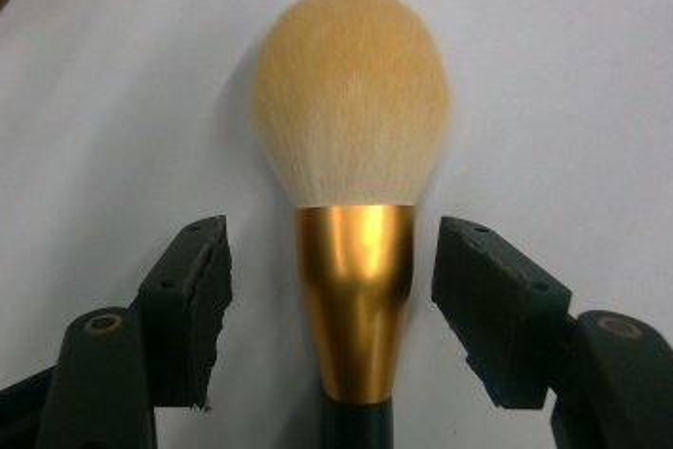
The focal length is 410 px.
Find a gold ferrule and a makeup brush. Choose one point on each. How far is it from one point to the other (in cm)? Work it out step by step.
Gold ferrule: at (354, 238), depth ≈ 9.2 cm
Makeup brush: at (350, 88), depth ≈ 8.4 cm
Difference in the image plane ≈ 3.1 cm
Depth difference = 9.2 − 8.4 = 0.8 cm
Distance = √(difference in the image plane² + depth difference²) = √(3.1² + 0.8²) = 3.2 cm
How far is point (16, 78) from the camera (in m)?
0.12
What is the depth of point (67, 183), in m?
0.12
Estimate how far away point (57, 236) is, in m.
0.12
